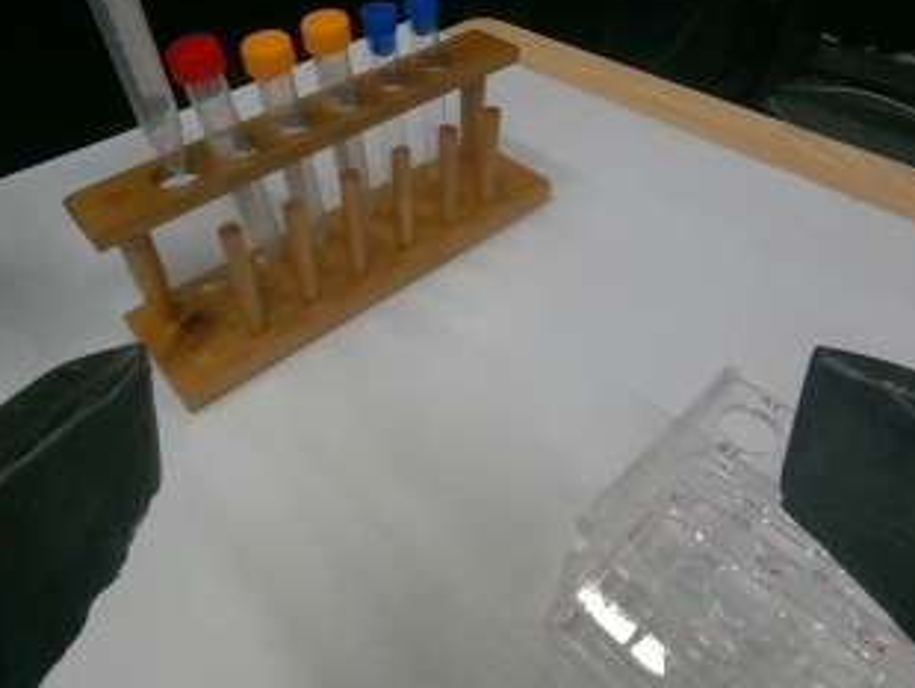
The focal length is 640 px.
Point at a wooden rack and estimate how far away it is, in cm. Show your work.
Pixel: (219, 326)
Edge pixels: (144, 297), (498, 107)
Size in pixels = √((498 - 144)² + (297 - 107)²) = 402 px
Real size ≈ 19.6 cm
Depth = focal length · real size / size in pixels = 640 · 19.6 / 402 = 31.2 cm
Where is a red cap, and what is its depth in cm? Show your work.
Pixel: (193, 54)
Edge pixels: (168, 67), (218, 51)
Size in pixels = √((218 - 168)² + (67 - 51)²) = 52 px
Real size ≈ 2.1 cm
Depth = focal length · real size / size in pixels = 640 · 2.1 / 52 = 25.8 cm
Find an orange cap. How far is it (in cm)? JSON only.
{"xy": [323, 28], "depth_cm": 27.4}
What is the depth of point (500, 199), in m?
0.37
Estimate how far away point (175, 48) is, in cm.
24.9
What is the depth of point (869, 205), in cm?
37.2
